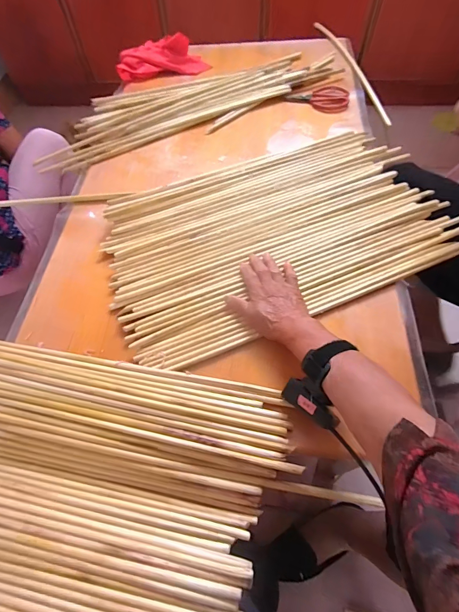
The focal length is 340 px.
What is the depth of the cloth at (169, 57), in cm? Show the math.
Edge pixels: (118, 75), (209, 64)
Actual span ≈ 24.0 cm
Span in the image = sqrt((209 - 118)^2 + (75 - 64)^2) = 92 px
Distance from the camera = focal length * actual span / span in the image = 340 * 24.0 / 92 = 88.7 cm
